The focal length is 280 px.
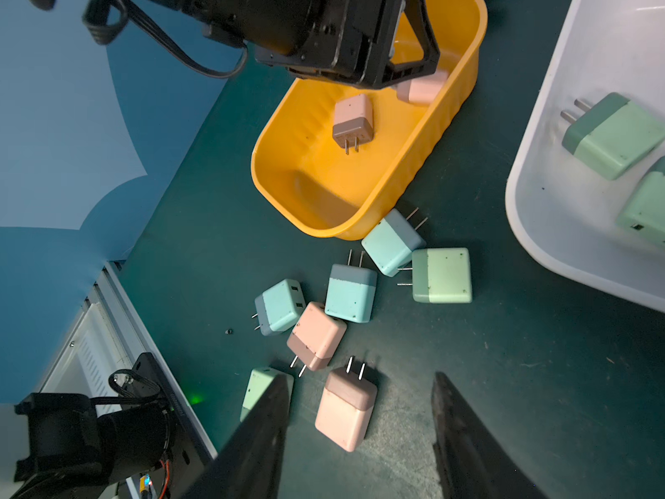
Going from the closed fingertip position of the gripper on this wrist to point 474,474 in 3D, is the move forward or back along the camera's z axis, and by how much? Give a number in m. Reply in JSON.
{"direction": "back", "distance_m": 0.030}

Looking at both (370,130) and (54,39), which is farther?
(54,39)

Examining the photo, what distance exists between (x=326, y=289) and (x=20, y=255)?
1.528ft

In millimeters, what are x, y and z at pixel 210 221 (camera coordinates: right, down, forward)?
(-177, -39, 423)

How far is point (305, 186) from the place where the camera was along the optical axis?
0.34 m

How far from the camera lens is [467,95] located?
25.9cm

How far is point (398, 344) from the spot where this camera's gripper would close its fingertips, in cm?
16.8

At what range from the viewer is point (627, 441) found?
0.17 metres

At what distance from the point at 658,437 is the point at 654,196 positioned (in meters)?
0.14

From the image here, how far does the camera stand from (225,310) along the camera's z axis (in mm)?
367

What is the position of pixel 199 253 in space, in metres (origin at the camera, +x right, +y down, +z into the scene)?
(-0.188, 0.005, 0.418)

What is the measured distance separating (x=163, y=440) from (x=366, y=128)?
398 mm

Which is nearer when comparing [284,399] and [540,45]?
[284,399]

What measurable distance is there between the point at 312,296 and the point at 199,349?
0.18 m

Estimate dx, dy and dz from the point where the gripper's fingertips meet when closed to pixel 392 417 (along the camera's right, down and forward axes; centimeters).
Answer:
(4.1, 8.7, 14.7)

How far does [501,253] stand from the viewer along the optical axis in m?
0.23

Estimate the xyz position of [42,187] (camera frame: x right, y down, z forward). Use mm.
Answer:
(-400, -80, 416)

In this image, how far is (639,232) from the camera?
17.7 cm

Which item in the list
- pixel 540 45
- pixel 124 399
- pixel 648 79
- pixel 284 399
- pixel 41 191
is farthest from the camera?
pixel 41 191

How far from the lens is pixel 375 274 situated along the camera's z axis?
26.9 centimetres

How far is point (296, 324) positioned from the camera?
0.28 metres

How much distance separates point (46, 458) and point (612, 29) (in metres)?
0.58

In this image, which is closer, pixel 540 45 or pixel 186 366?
pixel 540 45

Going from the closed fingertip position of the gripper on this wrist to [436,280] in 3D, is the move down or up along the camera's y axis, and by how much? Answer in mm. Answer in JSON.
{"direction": "up", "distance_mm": 24}

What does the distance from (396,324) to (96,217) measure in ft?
1.65

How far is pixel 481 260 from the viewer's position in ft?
0.77

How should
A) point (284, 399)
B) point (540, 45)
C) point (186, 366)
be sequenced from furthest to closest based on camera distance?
point (186, 366) → point (540, 45) → point (284, 399)
